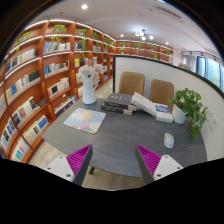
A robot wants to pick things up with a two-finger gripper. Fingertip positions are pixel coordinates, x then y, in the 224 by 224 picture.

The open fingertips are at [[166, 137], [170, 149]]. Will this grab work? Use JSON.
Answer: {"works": false, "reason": "finger_hits_object"}

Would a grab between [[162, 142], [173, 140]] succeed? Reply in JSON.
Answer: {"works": true}

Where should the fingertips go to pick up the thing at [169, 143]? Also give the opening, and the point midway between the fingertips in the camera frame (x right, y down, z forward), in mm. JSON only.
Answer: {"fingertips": [[162, 141], [174, 144]], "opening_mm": 87, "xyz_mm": [317, 175, 393]}

